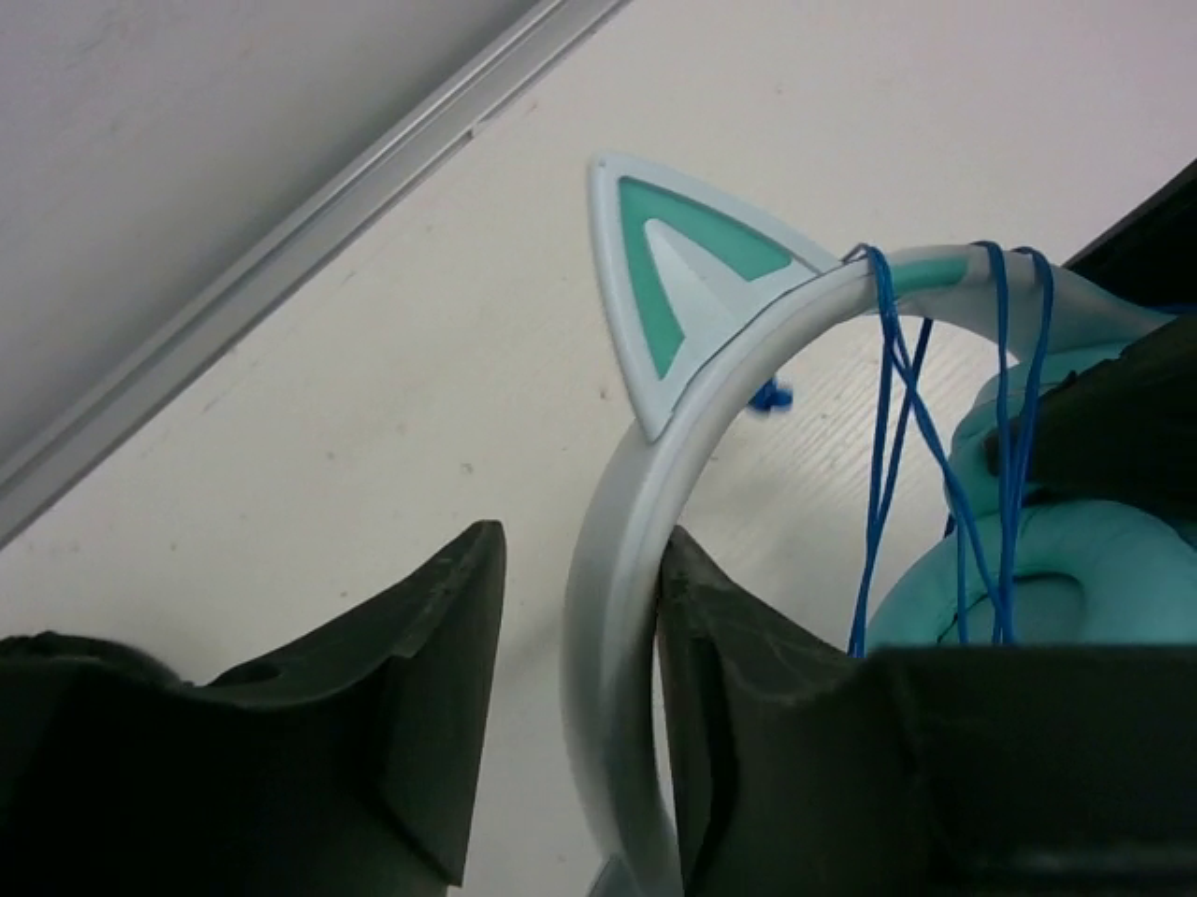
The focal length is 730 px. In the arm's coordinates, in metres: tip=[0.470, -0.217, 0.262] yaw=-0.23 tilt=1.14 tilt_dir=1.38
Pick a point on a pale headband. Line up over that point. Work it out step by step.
Pale headband: at (629, 638)
Where the gripper would land: (637, 605)
Gap right in the picture ≈ 0.012 m
Gap up in the picture ≈ -0.020 m
Picture right, in the arm's axes = (cos(yaw), sin(yaw)) = (cos(-0.23), sin(-0.23)) = (0.974, -0.228)
Picture up, in the arm's axes = (-sin(yaw), cos(yaw)) = (0.228, 0.974)
Move = gap right · picture right + gap up · picture up = 0.012 · (0.974, -0.228) + (-0.020) · (0.228, 0.974) = (0.007, -0.022) m
New position = tip + move = (0.470, -0.217) + (0.007, -0.022) = (0.477, -0.239) m
Distance to move = √(0.007² + (-0.022)²) = 0.023 m
Lined up before the move (within 0.02 m)? 0.023 ≥ 0.02, so no
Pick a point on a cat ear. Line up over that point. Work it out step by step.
Cat ear: at (681, 281)
Where the gripper would land: (637, 605)
Gap right in the picture ≈ 0.022 m
Gap up in the picture ≈ 0.042 m
Picture right, in the arm's axes = (cos(yaw), sin(yaw)) = (cos(-0.23), sin(-0.23)) = (0.974, -0.228)
Picture up, in the arm's axes = (-sin(yaw), cos(yaw)) = (0.228, 0.974)
Move = gap right · picture right + gap up · picture up = 0.022 · (0.974, -0.228) + 0.042 · (0.228, 0.974) = (0.031, 0.036) m
New position = tip + move = (0.470, -0.217) + (0.031, 0.036) = (0.501, -0.181) m
Distance to move = √(0.031² + 0.036²) = 0.048 m
Lined up before the move (within 0.02 m)? 0.048 ≥ 0.02, so no
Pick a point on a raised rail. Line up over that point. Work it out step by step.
Raised rail: at (279, 281)
Where the gripper would land: (637, 605)
Gap right in the picture ≈ -0.226 m
Gap up in the picture ≈ 0.206 m
Picture right, in the arm's axes = (cos(yaw), sin(yaw)) = (cos(-0.23), sin(-0.23)) = (0.974, -0.228)
Picture up, in the arm's axes = (-sin(yaw), cos(yaw)) = (0.228, 0.974)
Move = gap right · picture right + gap up · picture up = -0.226 · (0.974, -0.228) + 0.206 · (0.228, 0.974) = (-0.173, 0.252) m
New position = tip + move = (0.470, -0.217) + (-0.173, 0.252) = (0.297, 0.035) m
Distance to move = √((-0.173)² + 0.252²) = 0.306 m
Lined up before the move (within 0.02 m)? 0.306 ≥ 0.02, so no
